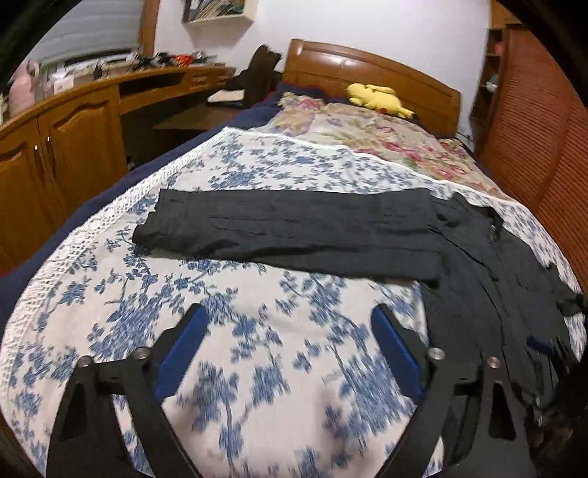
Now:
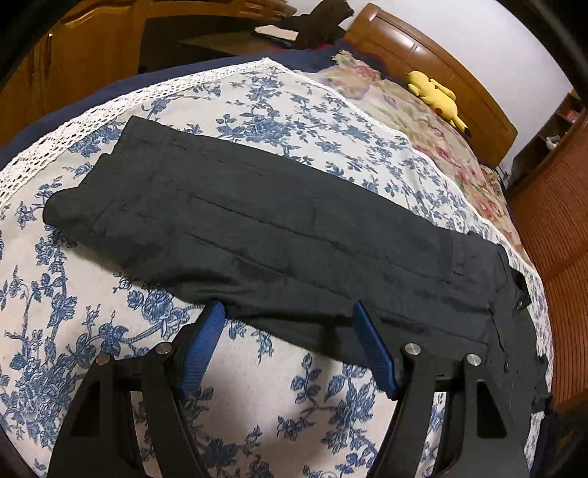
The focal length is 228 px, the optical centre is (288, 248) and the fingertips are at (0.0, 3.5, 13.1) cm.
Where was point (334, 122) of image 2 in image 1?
[284, 159]
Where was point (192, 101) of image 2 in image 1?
[189, 174]
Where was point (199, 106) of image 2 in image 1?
[195, 176]
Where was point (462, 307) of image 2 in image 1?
[399, 232]
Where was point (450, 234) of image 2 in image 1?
[378, 196]
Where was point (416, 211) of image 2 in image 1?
[352, 192]
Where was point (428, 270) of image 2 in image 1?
[361, 220]
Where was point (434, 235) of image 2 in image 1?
[361, 200]
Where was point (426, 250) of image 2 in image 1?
[356, 209]
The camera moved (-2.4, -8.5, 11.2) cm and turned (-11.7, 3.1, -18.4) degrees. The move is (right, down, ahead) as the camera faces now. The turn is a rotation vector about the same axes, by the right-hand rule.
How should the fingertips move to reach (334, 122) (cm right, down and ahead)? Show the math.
Match in image 1: (284, 159)
Lens distortion: too large to triangulate
Depth by eye ≈ 27.5 cm
Right of the camera ≈ 6.4 cm
Down from the camera ≈ -17.4 cm
Offset = (right, down, depth) - fingertips = (6.4, -17.4, 27.5) - (0.0, 3.5, 13.1) = (6.4, -20.9, 14.4) cm
Is that point where the fingertips would close? no
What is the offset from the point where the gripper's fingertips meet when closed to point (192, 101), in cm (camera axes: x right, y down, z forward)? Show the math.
Match in image 1: (189, 174)
Lens distortion: too large to triangulate
Depth by eye ≈ 18.7 cm
Right of the camera ≈ -10.0 cm
Down from the camera ≈ -15.5 cm
Offset = (right, down, depth) - fingertips = (-10.0, -15.5, 18.7) - (0.0, 3.5, 13.1) = (-10.0, -19.0, 5.6) cm
Is that point where the fingertips would close? no
